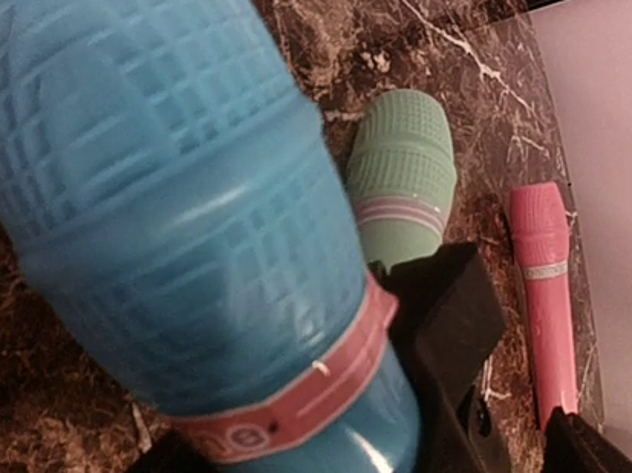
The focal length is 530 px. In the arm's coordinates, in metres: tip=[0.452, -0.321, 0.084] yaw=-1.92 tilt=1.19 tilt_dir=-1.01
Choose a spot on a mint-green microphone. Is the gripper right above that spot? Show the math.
Mint-green microphone: pixel (401, 176)
Where the gripper would land: (379, 449)
Error right in the picture ≈ 0.065 m
Error up in the picture ≈ 0.087 m
Picture right, in the arm's axes = (cos(yaw), sin(yaw)) = (cos(-1.92), sin(-1.92)) = (-0.342, -0.940)
Picture up, in the arm's axes = (-sin(yaw), cos(yaw)) = (0.940, -0.342)
Move = error right * picture right + error up * picture up = 0.065 * (-0.342, -0.940) + 0.087 * (0.940, -0.342) = (0.060, -0.091) m
New position = tip + move = (0.452, -0.321) + (0.060, -0.091) = (0.512, -0.412) m
Length of the move = sqrt(0.060^2 + (-0.091)^2) = 0.109 m
Lined up (within 0.02 m)? 0.109 >= 0.02, so no
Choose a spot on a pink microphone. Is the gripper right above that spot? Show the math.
Pink microphone: pixel (540, 233)
Where the gripper would land: (379, 449)
Error right in the picture ≈ 0.274 m
Error up in the picture ≈ 0.113 m
Picture right, in the arm's axes = (cos(yaw), sin(yaw)) = (cos(-1.92), sin(-1.92)) = (-0.342, -0.940)
Picture up, in the arm's axes = (-sin(yaw), cos(yaw)) = (0.940, -0.342)
Move = error right * picture right + error up * picture up = 0.274 * (-0.342, -0.940) + 0.113 * (0.940, -0.342) = (0.013, -0.296) m
New position = tip + move = (0.452, -0.321) + (0.013, -0.296) = (0.465, -0.617) m
Length of the move = sqrt(0.013^2 + (-0.296)^2) = 0.296 m
Lined up (within 0.02 m)? 0.296 >= 0.02, so no
